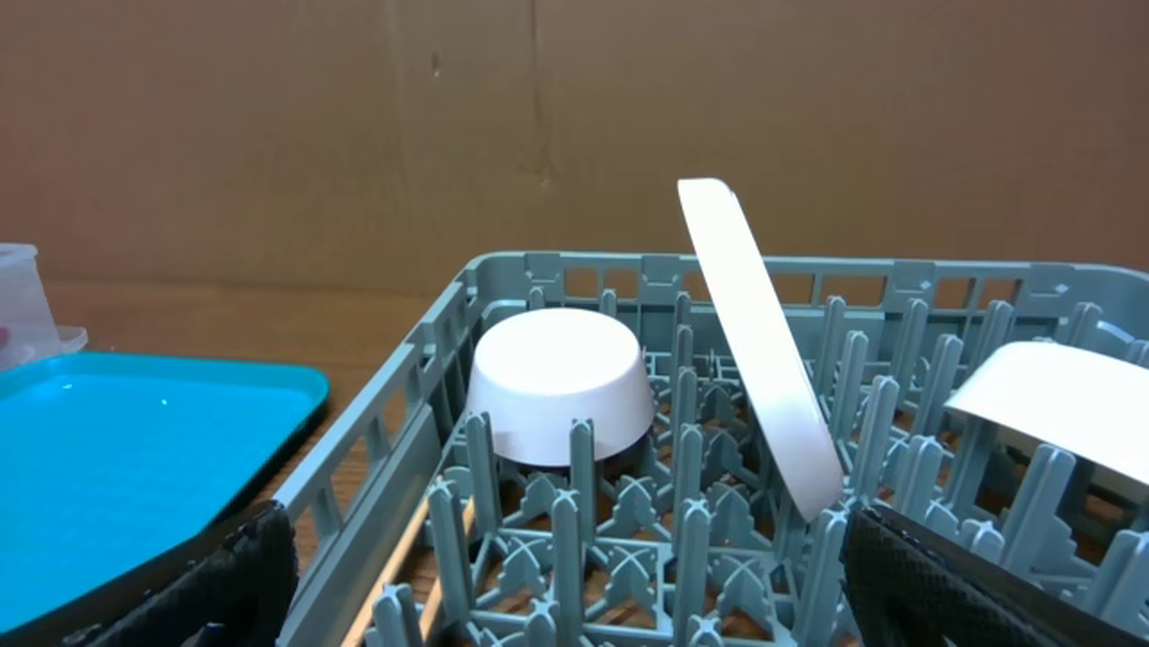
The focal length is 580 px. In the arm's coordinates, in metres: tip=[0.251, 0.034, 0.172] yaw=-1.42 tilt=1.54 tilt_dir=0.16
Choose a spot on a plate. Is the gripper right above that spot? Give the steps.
Plate: pixel (763, 351)
Where the gripper would land: below the image
Offset right in the image ~ 0.072 m
Offset up in the image ~ 0.125 m
Image right, in the arm's axes = (cos(yaw), sin(yaw)) = (cos(-1.42), sin(-1.42)) = (0.150, -0.989)
Image up, in the arm's axes = (-sin(yaw), cos(yaw)) = (0.989, 0.150)
Move = offset right * image right + offset up * image up = 0.072 * (0.150, -0.989) + 0.125 * (0.989, 0.150) = (0.134, -0.052) m
New position = tip + move = (0.251, 0.034) + (0.134, -0.052) = (0.385, -0.018) m
Length of the move = sqrt(0.134**2 + (-0.052)**2) = 0.144 m
Lined up (within 0.02 m)? 0.144 >= 0.02, so no
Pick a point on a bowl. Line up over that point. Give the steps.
Bowl: pixel (561, 381)
Where the gripper would land: below the image
Offset right in the image ~ -0.009 m
Offset up in the image ~ 0.199 m
Image right, in the arm's axes = (cos(yaw), sin(yaw)) = (cos(-1.42), sin(-1.42)) = (0.150, -0.989)
Image up, in the arm's axes = (-sin(yaw), cos(yaw)) = (0.989, 0.150)
Move = offset right * image right + offset up * image up = -0.009 * (0.150, -0.989) + 0.199 * (0.989, 0.150) = (0.195, 0.039) m
New position = tip + move = (0.251, 0.034) + (0.195, 0.039) = (0.446, 0.073) m
Length of the move = sqrt(0.195**2 + 0.039**2) = 0.199 m
Lined up before the move (within 0.02 m)? 0.199 >= 0.02, so no
